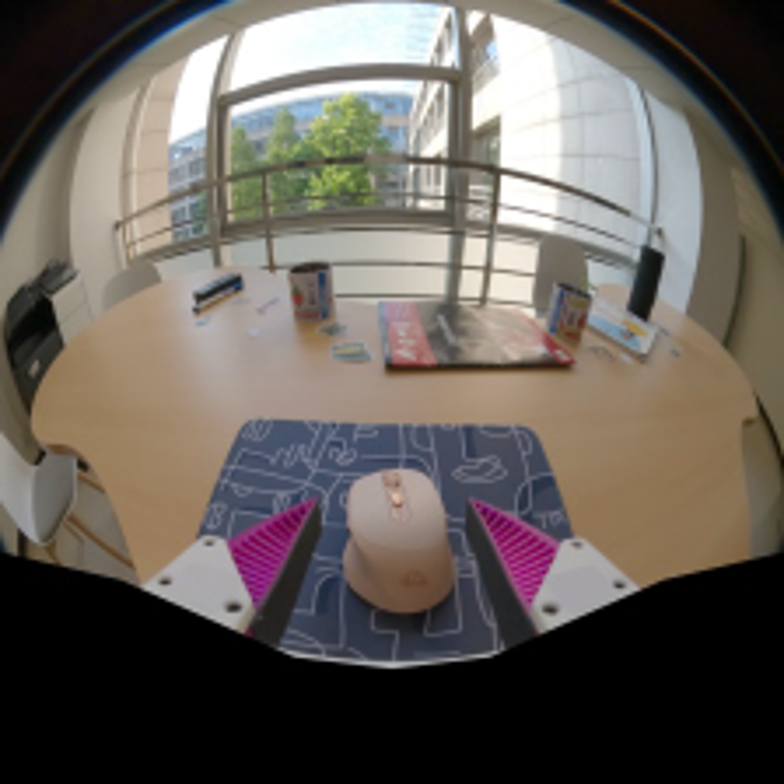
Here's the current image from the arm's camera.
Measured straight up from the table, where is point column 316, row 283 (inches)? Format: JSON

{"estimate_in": 2.6}

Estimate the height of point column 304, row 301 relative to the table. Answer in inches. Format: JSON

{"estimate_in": 1.4}

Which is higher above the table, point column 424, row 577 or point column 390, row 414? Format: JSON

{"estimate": "point column 424, row 577"}

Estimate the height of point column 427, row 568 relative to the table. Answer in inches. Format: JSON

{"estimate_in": 1.8}

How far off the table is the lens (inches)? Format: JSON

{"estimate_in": 8.6}

